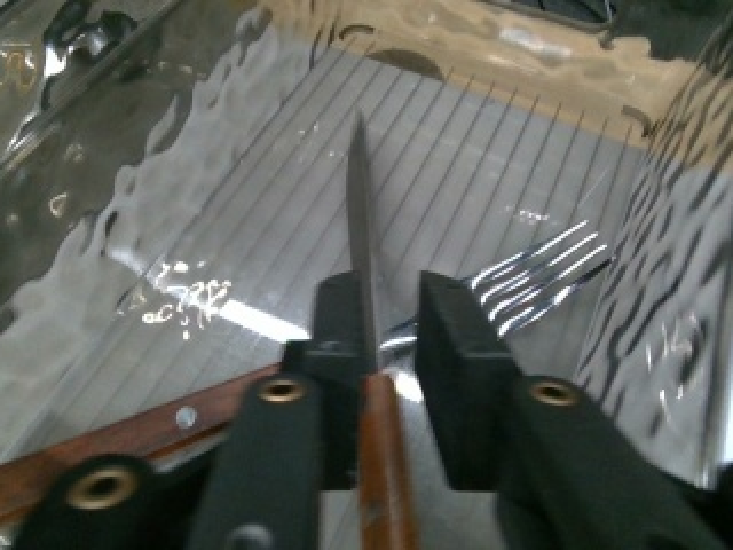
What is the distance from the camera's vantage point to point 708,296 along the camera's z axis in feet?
0.36

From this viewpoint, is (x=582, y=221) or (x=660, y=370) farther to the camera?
(x=582, y=221)

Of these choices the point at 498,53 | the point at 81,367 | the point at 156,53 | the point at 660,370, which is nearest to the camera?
the point at 660,370

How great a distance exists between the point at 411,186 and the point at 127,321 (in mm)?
119

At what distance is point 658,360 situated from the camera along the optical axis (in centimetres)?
11.8

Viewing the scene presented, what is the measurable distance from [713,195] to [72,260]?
0.17 meters

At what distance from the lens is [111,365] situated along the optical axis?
0.16m

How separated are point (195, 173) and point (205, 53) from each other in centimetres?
4.2

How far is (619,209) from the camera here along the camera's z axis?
0.20 m

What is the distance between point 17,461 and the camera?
134 mm

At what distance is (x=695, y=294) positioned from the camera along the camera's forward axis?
11.5 cm

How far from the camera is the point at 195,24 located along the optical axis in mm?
146

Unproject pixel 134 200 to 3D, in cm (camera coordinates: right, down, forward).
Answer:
(-7.4, -2.4, 15.4)

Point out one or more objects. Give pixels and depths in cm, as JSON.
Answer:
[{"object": "fork", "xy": [541, 276], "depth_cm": 18.2}, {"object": "wooden-handled knife", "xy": [365, 260], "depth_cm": 18.3}]

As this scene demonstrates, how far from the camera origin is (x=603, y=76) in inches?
8.44

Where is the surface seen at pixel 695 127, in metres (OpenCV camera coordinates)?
(0.105, -0.047, 0.165)

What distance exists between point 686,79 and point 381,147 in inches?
4.75

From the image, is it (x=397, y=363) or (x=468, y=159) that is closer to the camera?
(x=397, y=363)
